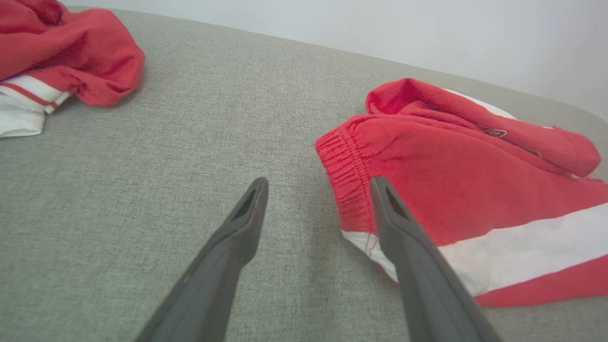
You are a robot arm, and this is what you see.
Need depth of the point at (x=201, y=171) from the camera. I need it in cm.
17.1 centimetres

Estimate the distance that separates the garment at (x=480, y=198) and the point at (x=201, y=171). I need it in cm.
18.5 centimetres

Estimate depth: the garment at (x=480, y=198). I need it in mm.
162 millimetres

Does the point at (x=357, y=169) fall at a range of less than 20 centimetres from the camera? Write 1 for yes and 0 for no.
1

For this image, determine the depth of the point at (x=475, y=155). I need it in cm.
15.4 centimetres

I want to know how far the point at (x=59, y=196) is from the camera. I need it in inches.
5.8 inches

